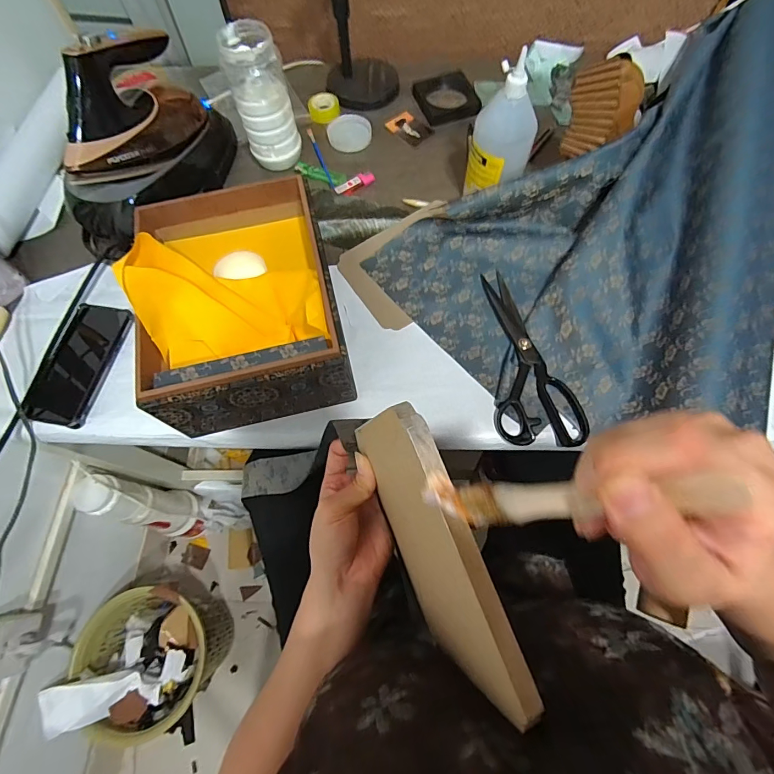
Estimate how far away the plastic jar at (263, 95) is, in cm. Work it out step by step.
Opposite edges: (236, 20), (289, 169)
Actual size ≈ 22.7 cm
Size in pixels = √((289 - 236)² + (169 - 20)²) = 158 px
Focal length ≈ 410 px
Distance from the camera = focal length × actual size / size in pixels = 410 × 22.7 / 158 = 58.9 cm
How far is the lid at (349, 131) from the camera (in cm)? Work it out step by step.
Opposite edges: (326, 133), (372, 133)
Actual size ≈ 7.5 cm
Size in pixels = 372 - 326 = 46 px
Distance from the camera = focal length × actual size / size in pixels = 410 × 7.5 / 46 = 66.8 cm
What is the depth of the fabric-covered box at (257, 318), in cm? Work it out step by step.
Opposite edges: (199, 195), (252, 425)
Actual size ≈ 28.0 cm
Size in pixels = √((252 - 199)² + (425 - 195)²) = 236 px
Distance from the camera = focal length × actual size / size in pixels = 410 × 28.0 / 236 = 48.6 cm
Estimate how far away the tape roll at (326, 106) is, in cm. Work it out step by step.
Opposite edges: (307, 108), (340, 108)
Actual size ≈ 5.6 cm
Size in pixels = 340 - 307 = 33 px
Distance from the camera = focal length × actual size / size in pixels = 410 × 5.6 / 33 = 69.6 cm
